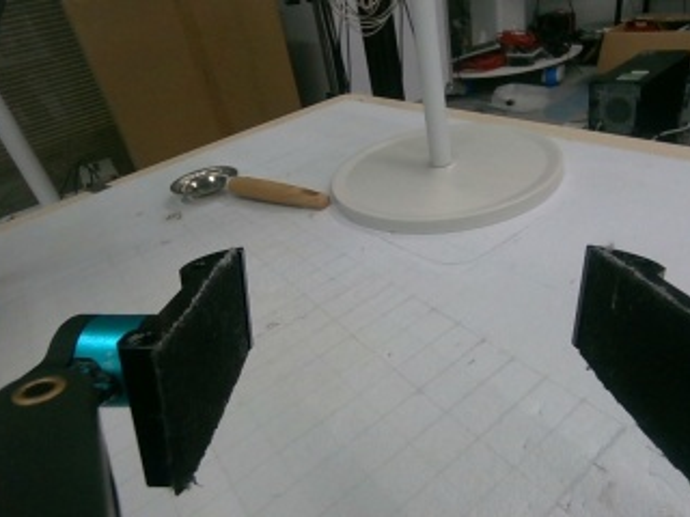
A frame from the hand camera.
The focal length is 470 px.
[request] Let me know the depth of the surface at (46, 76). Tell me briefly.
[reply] I'd say 79.7 inches.
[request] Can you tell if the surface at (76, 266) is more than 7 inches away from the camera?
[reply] Yep.
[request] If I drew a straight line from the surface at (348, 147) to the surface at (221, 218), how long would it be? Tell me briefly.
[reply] My estimate is 7.3 inches.
